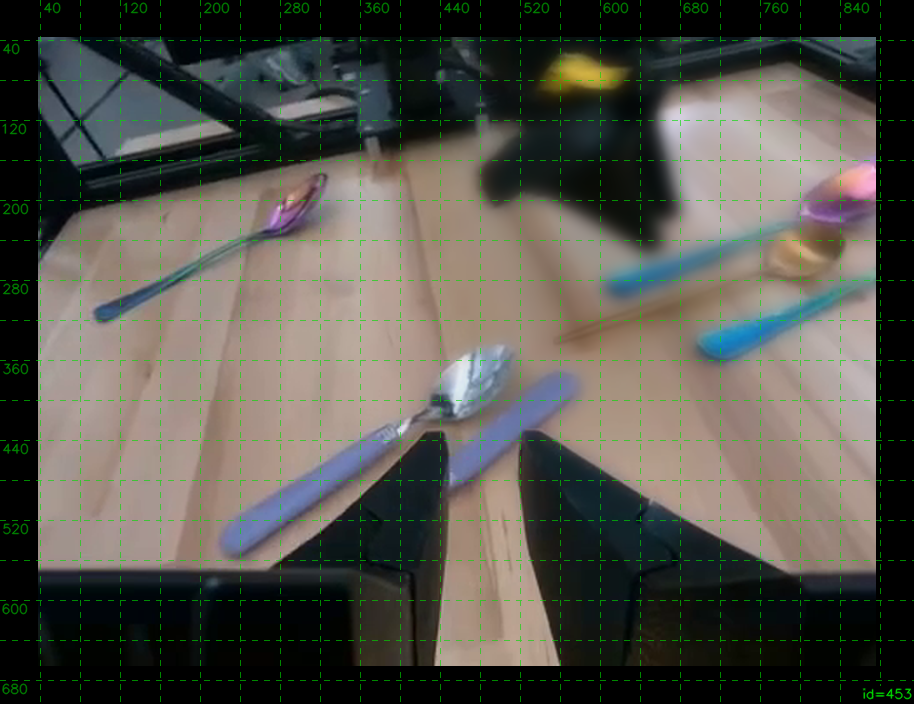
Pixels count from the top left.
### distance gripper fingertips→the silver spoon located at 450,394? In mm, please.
Roughly 179 mm

